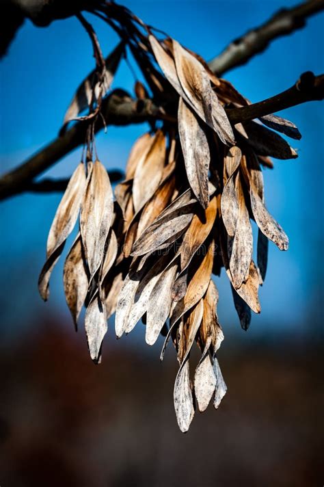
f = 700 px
how long the bundle of hanging seeds at (169,213) is? -> 12.0 cm
Width across the bundle of hanging seeds at (169,213), please. -> 6.7 cm
